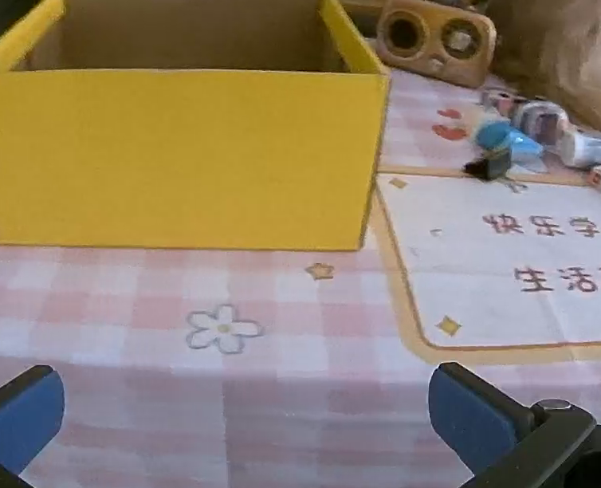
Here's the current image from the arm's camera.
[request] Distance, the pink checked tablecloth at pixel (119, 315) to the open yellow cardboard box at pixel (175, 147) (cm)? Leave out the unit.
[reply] 9.7
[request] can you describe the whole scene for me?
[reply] a yellow open box sits on a table with a pink and white checked cover that has a flower and some chinese writing printed on it. behind it on the right there's a tan object with two round dark openings, plus a small cluster of odds and ends. two blue-padded gripper fingers poke in from the bottom corners.
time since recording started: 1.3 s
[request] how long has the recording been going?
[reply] 1.3 seconds
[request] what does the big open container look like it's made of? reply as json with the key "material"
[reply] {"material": "cardboard"}
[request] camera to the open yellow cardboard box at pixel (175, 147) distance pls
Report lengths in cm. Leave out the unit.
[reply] 31.7
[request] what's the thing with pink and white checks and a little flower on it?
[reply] it looks like a tablecloth covering the table.
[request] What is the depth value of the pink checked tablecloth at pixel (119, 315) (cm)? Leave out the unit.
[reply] 31.1
